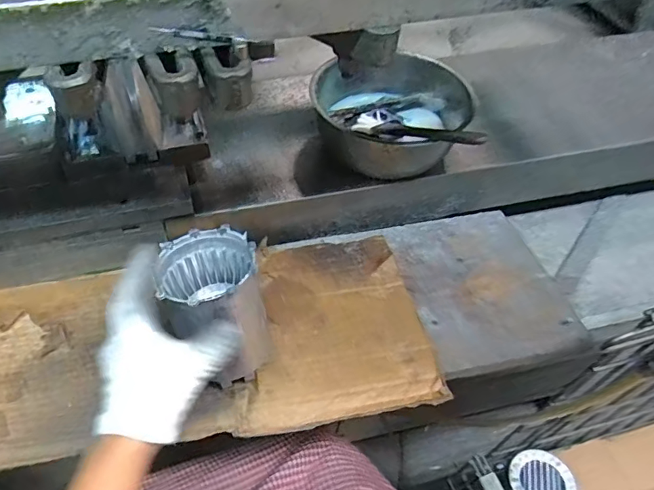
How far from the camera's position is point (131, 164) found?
51.5 cm

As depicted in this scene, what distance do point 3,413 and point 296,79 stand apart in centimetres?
55.9

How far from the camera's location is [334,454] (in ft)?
2.066

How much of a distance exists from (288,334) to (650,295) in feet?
1.480

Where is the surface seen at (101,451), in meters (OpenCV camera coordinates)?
(-0.171, 0.157, 0.356)

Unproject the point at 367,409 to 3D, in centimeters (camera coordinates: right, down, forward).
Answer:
(3.7, 15.6, 47.3)

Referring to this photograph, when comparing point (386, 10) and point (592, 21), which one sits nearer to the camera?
point (386, 10)

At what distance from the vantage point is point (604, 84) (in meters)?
0.789

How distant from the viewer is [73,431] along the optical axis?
16.91 inches

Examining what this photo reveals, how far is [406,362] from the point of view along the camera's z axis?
50.3 centimetres

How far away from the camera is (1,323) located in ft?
1.596

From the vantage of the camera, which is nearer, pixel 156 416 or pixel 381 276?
pixel 156 416

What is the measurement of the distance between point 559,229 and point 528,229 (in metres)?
0.044

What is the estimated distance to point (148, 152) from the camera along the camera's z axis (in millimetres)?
503

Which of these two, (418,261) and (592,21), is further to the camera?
(592,21)

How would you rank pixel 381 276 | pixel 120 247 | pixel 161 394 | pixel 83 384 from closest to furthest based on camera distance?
pixel 161 394, pixel 83 384, pixel 120 247, pixel 381 276

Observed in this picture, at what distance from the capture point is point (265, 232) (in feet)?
1.989

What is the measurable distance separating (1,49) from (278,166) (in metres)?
0.359

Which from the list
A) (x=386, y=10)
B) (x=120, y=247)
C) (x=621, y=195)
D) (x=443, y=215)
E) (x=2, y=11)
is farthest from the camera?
(x=621, y=195)

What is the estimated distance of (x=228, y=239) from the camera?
46.0 centimetres

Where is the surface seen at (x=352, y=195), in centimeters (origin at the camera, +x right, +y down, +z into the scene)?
(2.8, -6.0, 60.9)

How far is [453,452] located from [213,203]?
0.930 meters

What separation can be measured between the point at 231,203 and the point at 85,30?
296 mm
